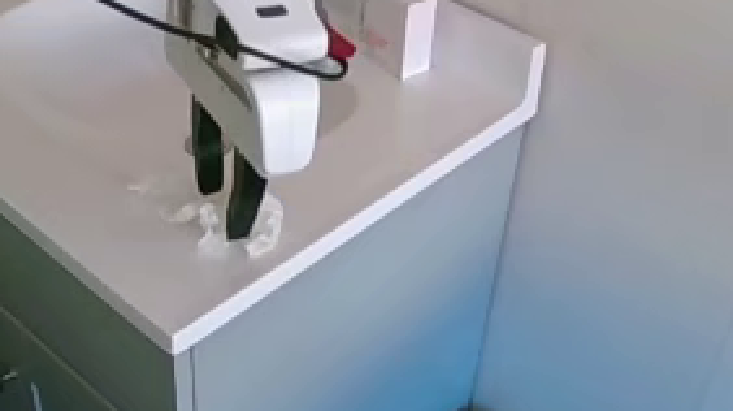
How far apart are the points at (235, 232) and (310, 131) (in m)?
0.13
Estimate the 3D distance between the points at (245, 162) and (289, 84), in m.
0.09
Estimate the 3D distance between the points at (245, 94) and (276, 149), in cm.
4.9
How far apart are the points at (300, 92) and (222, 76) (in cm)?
8.0
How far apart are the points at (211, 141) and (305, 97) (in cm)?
16.4
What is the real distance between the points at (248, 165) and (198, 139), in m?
0.09
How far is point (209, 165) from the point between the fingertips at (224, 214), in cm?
4.3
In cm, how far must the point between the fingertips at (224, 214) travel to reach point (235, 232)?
4.4
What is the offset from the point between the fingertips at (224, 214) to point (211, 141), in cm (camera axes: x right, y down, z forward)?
-1.0, -5.9, -0.1
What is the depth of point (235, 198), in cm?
76.4
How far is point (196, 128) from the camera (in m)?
0.82
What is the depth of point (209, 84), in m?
0.75
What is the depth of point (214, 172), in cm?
83.7
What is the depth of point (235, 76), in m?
0.71
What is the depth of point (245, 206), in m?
0.77
